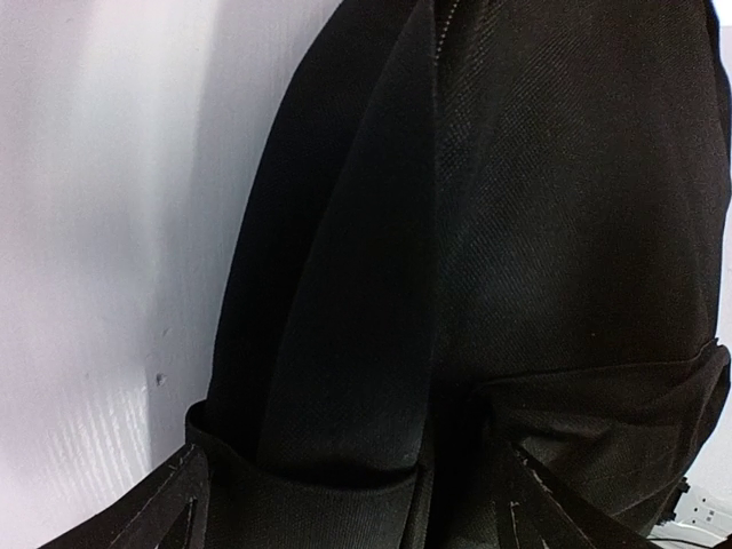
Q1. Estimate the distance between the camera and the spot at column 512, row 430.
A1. About 12.7 cm.

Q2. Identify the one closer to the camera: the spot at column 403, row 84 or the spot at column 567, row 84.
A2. The spot at column 403, row 84.

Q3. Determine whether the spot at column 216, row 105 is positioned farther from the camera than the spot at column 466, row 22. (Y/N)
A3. Y.

